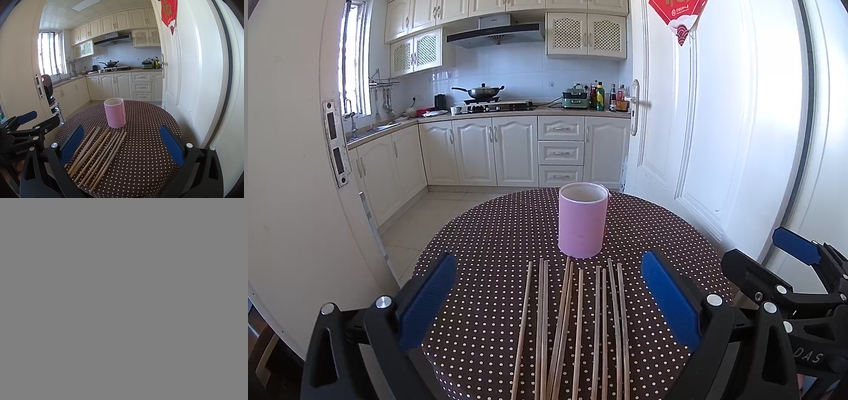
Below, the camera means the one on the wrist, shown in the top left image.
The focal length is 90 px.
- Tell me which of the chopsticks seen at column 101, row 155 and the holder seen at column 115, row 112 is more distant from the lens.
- the holder
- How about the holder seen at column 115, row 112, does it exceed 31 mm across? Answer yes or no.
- yes
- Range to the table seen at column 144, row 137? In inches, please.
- 12.2 in
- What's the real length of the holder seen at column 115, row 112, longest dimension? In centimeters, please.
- 12.9 cm
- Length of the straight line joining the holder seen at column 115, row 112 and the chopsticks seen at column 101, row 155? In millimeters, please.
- 163 mm
